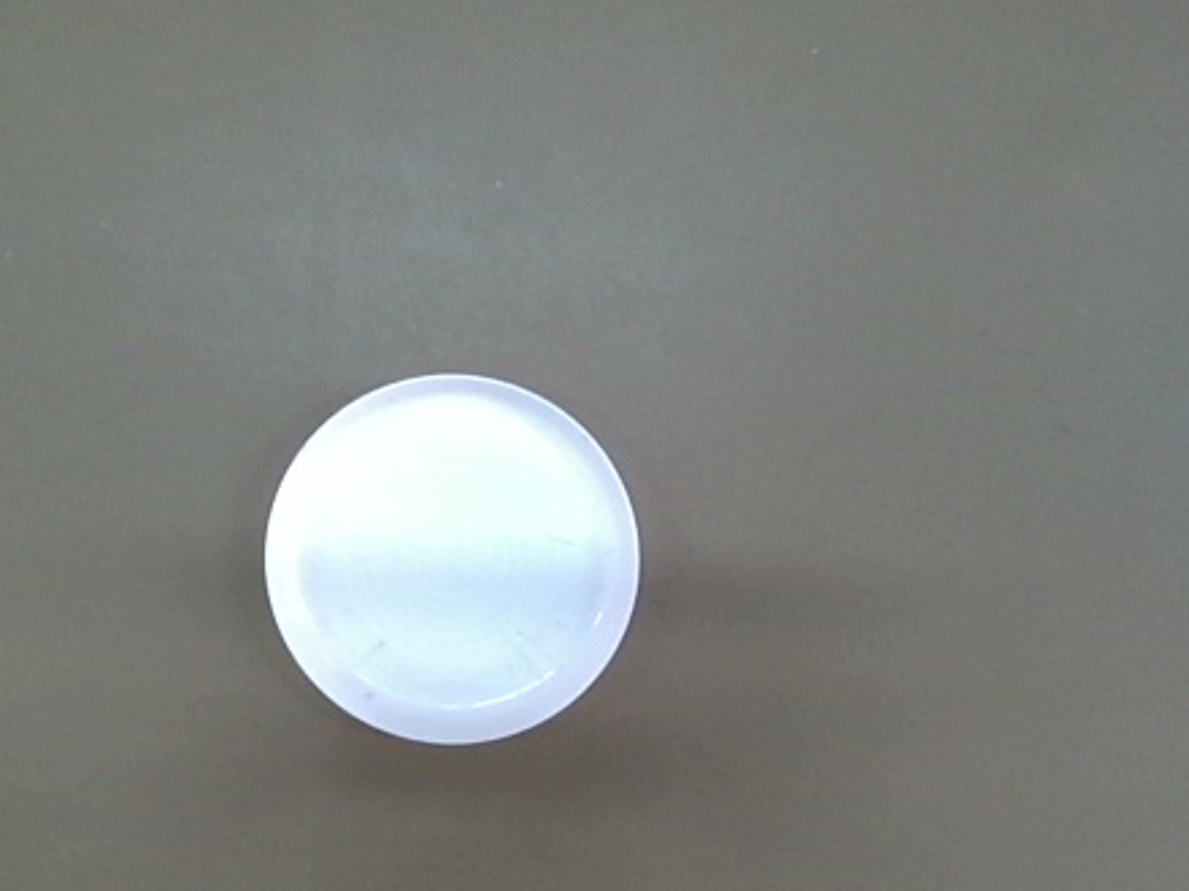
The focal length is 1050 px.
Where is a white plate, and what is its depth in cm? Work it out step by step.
Location: (452, 560)
Edges: (266, 560), (636, 560)
Size in pixels = 636 - 266 = 370 px
Real size ≈ 18.4 cm
Depth = focal length · real size / size in pixels = 1050 · 18.4 / 370 = 52.2 cm
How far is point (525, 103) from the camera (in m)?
0.495
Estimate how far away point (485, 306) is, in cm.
51.2
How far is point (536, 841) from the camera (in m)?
0.559
